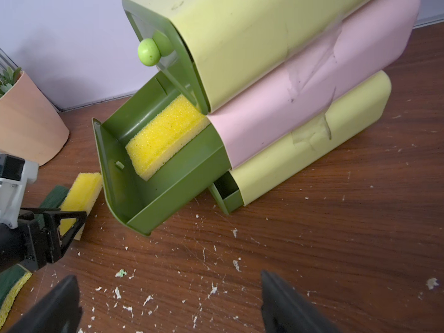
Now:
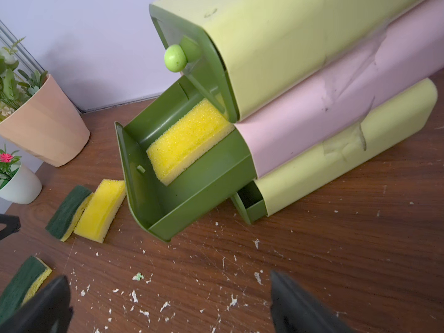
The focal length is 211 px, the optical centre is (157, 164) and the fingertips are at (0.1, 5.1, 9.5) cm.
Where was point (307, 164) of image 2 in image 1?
[278, 154]
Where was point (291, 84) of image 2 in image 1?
[258, 76]
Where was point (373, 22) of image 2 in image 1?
[329, 16]
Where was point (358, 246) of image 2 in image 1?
[326, 229]
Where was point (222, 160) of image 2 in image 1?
[199, 153]
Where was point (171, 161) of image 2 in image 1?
[150, 155]
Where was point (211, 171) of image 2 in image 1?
[189, 164]
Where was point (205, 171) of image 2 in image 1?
[183, 164]
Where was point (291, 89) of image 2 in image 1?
[258, 81]
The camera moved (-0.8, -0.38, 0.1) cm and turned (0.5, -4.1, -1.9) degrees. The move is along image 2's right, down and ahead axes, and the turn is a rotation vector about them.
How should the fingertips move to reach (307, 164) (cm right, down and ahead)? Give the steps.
Same point in image 1: (278, 154)
Lens distortion: small
Without the rotation = (278, 154) rotated by (-0.5, 4.1, 1.9) degrees = (299, 160)
Shift in x = 299 − 307 = -8 px, too small to triangulate
Depth by eye ≈ 22.0 cm
Right of the camera = (x − centre x) × depth ÷ focal length = (307 − 157) × 22.0 ÷ 211 = 15.6 cm
Down from the camera = (y − centre y) × depth ÷ focal length = (164 − 164) × 22.0 ÷ 211 = 0.0 cm
From the fingertips = (right, down, depth) − fingertips = (15.6, 0.0, 22.0) − (0.1, 5.1, 9.5) = (15.5, -5.1, 12.5) cm
If I closed now, would that point be between the fingertips? no
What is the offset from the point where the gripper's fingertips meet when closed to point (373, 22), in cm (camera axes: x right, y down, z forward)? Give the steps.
Same point in image 1: (329, 16)
Lens distortion: small
Without the rotation = (329, 16) rotated by (-0.5, 4.1, 1.9) degrees = (360, 16)
Shift in x = 360 − 373 = -13 px
Pixels from centre = 360 − 157 = 203 px
Depth = (focal length × move right − pixels from centre × move ahead) ÷ shift = (211 × (-0.8) − 203 × 0.1) ÷ (-13) = (-168.8 − 20.3) ÷ (-13) = -189.1 ÷ (-13) = 14.5 cm
Right of the camera ≈ 14.9 cm
Down from the camera ≈ -9.2 cm
From the fingertips = (right, down, depth) − fingertips = (14.9, -9.2, 14.5) − (0.1, 5.1, 9.5) = (14.8, -14.3, 5.0) cm
If I closed now, would that point be between the fingertips? no
